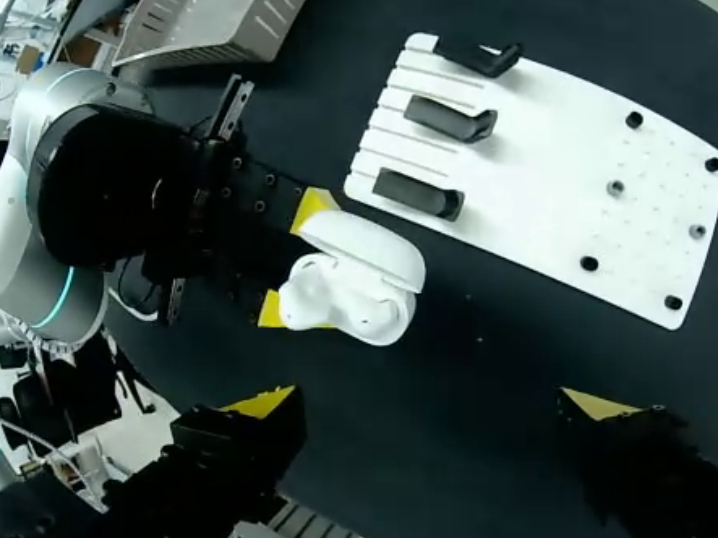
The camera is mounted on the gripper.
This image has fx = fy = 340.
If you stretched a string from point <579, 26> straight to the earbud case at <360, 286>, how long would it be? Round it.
It comes to 0.29m.
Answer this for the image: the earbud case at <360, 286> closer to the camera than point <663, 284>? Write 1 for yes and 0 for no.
1
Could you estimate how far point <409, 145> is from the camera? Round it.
I'd say 0.26m.
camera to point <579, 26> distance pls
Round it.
Its depth is about 0.19m.
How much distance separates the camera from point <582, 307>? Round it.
I'd say 0.22m.
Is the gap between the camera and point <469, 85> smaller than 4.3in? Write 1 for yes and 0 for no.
0
